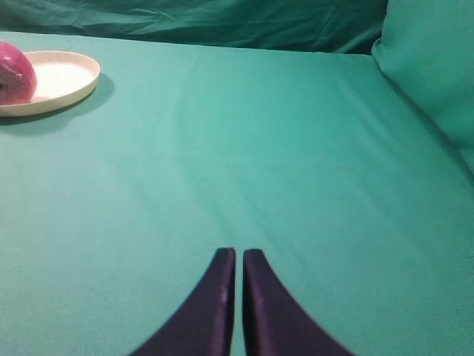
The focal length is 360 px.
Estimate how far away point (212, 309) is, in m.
0.08
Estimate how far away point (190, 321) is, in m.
0.08
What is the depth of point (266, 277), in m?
0.10
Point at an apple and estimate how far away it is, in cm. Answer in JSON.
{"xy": [17, 72], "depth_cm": 38.4}
